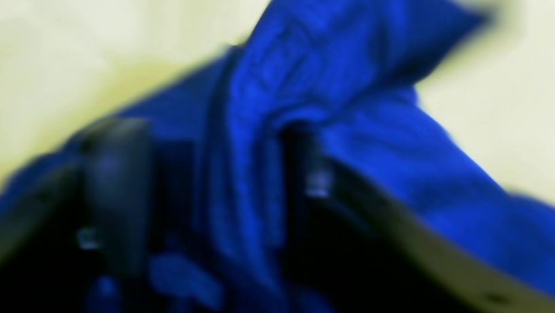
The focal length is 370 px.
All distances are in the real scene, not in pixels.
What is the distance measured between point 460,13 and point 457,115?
0.124 ft

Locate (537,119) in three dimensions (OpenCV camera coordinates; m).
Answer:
(0.094, -0.014, 0.150)

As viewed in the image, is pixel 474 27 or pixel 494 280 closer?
pixel 494 280

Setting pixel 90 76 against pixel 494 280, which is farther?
pixel 90 76

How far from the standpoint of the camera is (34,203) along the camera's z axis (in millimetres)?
73

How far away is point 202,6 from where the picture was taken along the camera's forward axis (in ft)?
0.504

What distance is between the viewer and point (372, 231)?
0.073 metres

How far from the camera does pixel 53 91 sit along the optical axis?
154 millimetres

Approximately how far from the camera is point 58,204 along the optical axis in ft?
0.241

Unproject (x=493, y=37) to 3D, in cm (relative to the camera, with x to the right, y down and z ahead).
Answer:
(7.9, -4.4, 15.0)

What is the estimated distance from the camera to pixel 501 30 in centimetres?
15.0

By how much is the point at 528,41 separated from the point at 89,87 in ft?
0.572

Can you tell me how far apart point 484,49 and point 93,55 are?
157 millimetres

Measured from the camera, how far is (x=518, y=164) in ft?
0.491

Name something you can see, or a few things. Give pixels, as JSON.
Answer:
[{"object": "T-shirt", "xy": [337, 56]}]

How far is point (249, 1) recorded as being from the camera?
153 millimetres
